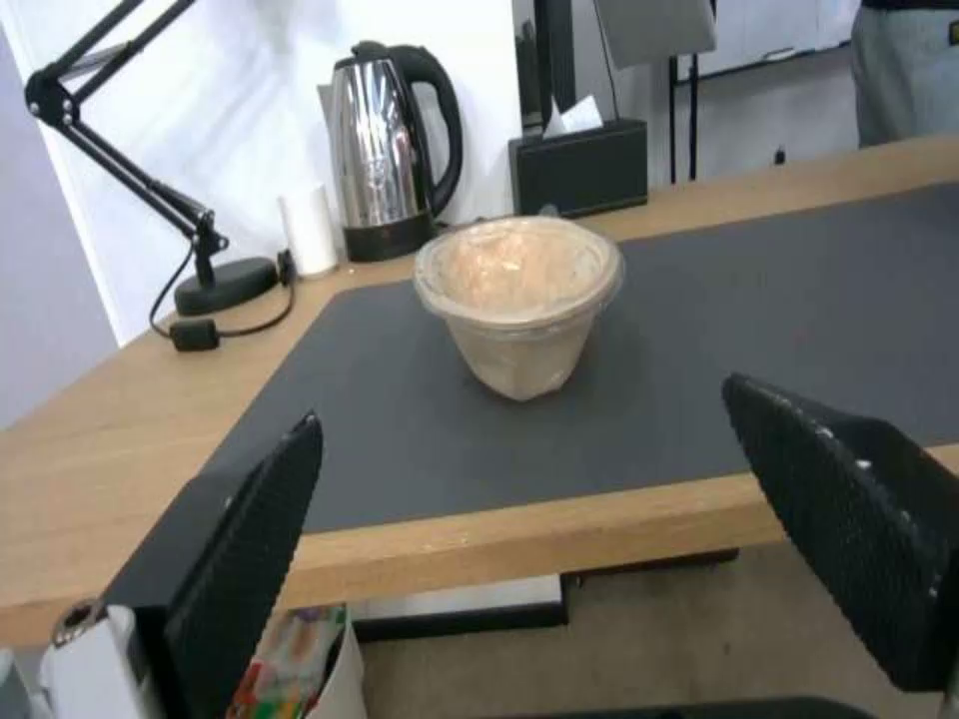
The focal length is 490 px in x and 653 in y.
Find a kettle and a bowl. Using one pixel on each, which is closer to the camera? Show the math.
Kettle: pixel (391, 198), depth ~ 71.6 cm
Bowl: pixel (517, 286), depth ~ 42.2 cm
Comparison: 42.2 < 71.6
Answer: bowl
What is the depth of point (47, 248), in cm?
81.6
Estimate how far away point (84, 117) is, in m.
0.81
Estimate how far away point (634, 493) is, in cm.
24.4
